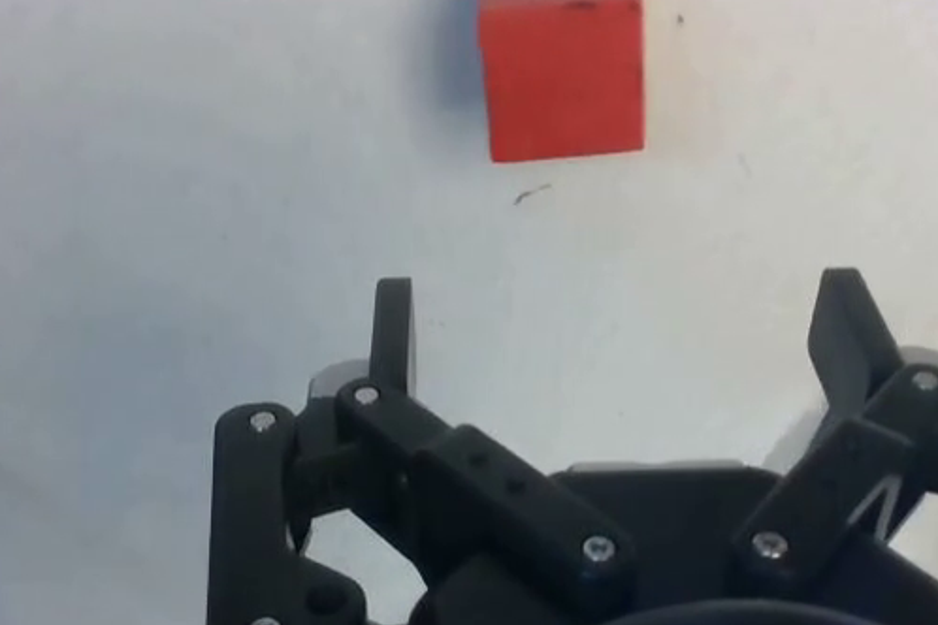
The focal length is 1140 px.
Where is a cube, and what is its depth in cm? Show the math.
Pixel: (562, 72)
Edge pixels: (485, 75), (643, 71)
Apparent size = √((643 - 485)² + (75 - 71)²) = 158 px
Physical size ≈ 4.8 cm
Distance from the camera = focal length · physical size / apparent size = 1140 · 4.8 / 158 = 34.6 cm
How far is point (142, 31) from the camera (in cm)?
39.8
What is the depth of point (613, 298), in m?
0.46
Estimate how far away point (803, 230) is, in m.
0.43
